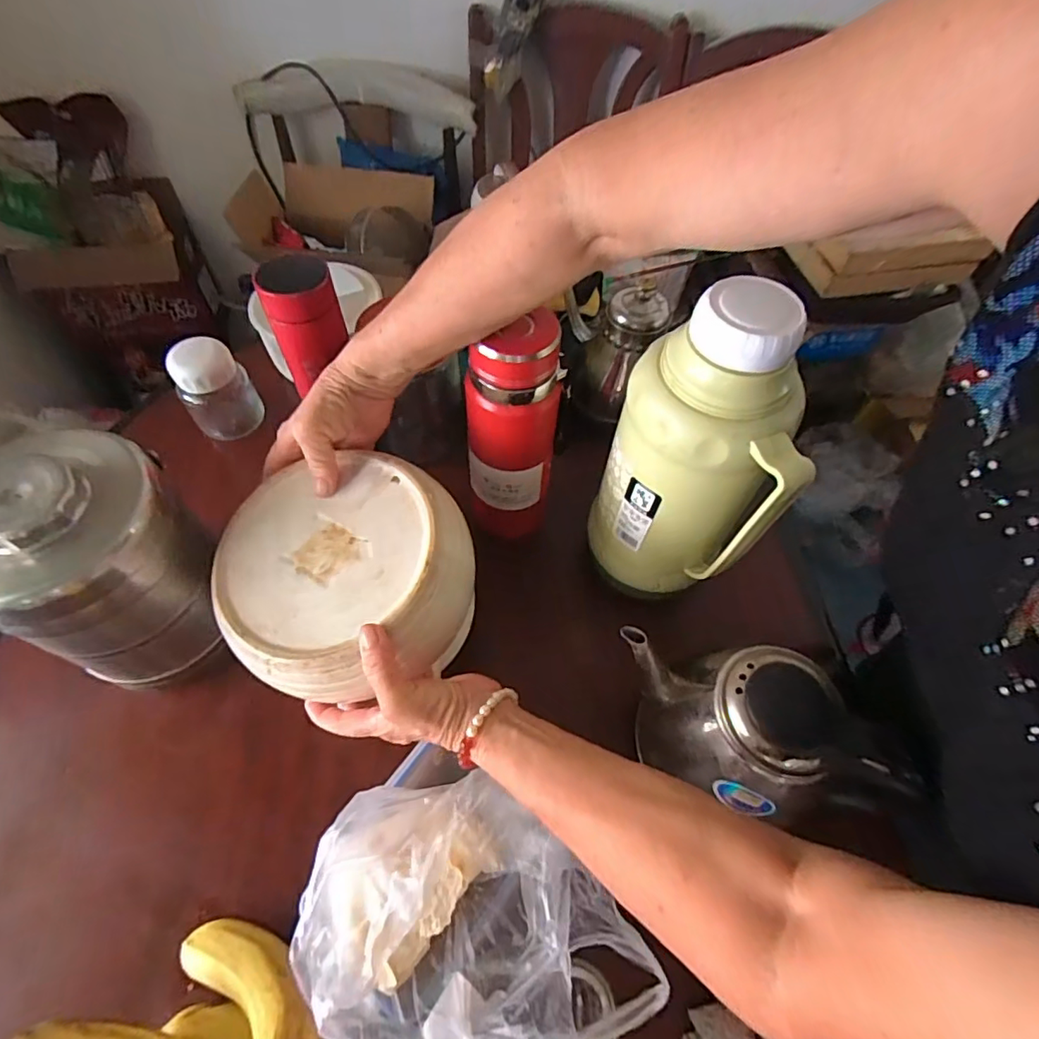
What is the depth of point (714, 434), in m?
0.374
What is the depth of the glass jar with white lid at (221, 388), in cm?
62.7
